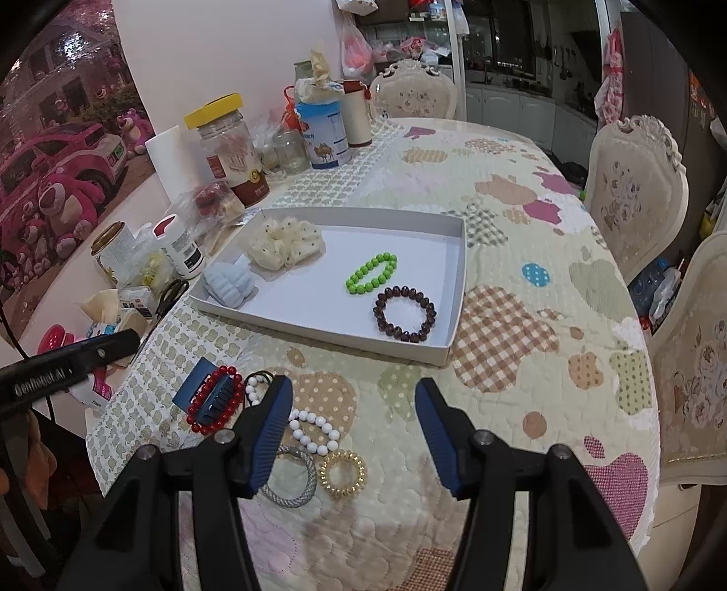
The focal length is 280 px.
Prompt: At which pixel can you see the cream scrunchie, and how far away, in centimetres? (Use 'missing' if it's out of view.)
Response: (284, 243), 36.4 centimeters

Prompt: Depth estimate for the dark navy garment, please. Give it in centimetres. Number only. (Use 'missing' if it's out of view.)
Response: missing

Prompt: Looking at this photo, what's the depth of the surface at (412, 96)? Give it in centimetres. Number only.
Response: 113.8

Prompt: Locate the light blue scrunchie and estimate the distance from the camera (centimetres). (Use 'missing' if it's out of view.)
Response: (227, 287), 32.6 centimeters

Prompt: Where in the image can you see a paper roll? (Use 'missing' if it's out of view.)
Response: (171, 155)

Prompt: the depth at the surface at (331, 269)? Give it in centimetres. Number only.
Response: 35.7

